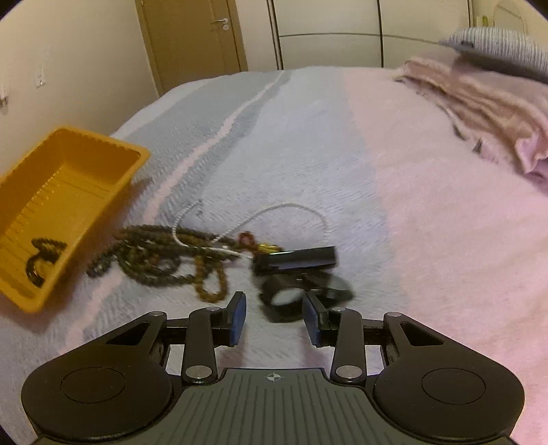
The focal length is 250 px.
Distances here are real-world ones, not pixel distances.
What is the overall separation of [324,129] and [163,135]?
37.1cm

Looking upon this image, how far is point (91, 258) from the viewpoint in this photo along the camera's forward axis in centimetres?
23.8

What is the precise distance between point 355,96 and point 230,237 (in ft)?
1.88

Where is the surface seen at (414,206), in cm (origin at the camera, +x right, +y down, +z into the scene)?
(15.9, -3.3, 25.2)

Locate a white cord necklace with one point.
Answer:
(274, 206)

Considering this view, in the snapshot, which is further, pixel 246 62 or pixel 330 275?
pixel 246 62

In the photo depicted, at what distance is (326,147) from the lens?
0.35m

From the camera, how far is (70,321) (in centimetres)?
17.1

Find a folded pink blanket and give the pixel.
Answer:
[486, 99]

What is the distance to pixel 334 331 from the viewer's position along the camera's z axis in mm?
87

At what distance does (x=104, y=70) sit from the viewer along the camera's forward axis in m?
1.32

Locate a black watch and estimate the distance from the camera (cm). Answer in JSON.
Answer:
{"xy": [298, 274], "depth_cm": 20.0}

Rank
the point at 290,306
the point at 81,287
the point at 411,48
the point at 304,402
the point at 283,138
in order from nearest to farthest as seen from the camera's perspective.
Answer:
the point at 304,402
the point at 290,306
the point at 81,287
the point at 283,138
the point at 411,48

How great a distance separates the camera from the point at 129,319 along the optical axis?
0.17 meters

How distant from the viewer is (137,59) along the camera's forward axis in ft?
5.38

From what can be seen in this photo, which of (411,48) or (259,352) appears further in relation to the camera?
(411,48)

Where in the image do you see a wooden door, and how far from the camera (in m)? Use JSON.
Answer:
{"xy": [192, 37], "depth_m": 1.646}

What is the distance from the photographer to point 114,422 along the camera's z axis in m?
0.03

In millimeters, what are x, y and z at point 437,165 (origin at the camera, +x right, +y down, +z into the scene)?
(232, -98, 294)

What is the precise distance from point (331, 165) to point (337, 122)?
0.20 metres

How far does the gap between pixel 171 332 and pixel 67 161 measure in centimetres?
42.9
